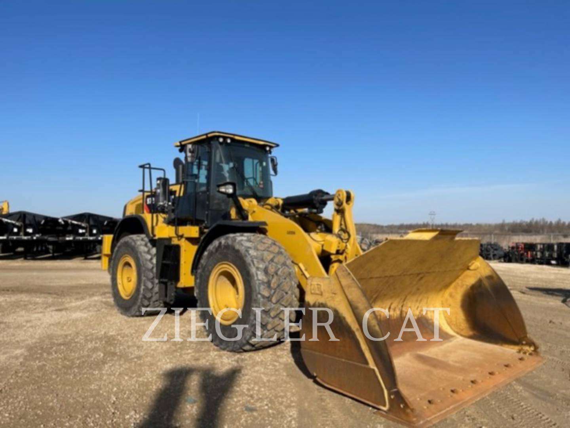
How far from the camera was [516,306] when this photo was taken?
526 cm

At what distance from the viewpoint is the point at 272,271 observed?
487cm

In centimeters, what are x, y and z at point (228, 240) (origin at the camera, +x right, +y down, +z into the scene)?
(-66, 31, 538)

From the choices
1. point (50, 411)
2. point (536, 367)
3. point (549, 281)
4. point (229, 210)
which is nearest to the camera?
point (50, 411)

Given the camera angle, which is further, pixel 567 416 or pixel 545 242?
pixel 545 242

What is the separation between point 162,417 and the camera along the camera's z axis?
3562 mm

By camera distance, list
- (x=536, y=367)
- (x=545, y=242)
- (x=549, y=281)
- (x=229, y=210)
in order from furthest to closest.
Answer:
(x=545, y=242) > (x=549, y=281) > (x=229, y=210) > (x=536, y=367)

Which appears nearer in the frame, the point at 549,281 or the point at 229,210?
the point at 229,210

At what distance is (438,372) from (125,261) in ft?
18.0

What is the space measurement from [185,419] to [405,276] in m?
2.69

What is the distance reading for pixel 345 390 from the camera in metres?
3.75

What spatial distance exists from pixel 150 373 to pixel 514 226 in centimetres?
5408

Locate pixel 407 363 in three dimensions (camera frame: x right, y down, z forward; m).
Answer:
(1.20, 1.46, 4.52)

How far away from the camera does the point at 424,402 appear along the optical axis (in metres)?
3.62

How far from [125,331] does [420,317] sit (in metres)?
3.97

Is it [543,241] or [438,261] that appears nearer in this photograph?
[438,261]

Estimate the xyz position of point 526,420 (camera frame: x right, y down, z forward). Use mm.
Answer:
(1881, 1609, 3588)

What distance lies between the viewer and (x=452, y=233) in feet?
16.0

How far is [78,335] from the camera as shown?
610cm

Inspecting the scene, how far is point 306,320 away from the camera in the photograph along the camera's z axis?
4.04 m

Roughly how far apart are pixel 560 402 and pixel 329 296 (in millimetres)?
2200

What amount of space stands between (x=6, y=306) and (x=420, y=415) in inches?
307

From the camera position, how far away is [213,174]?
667cm
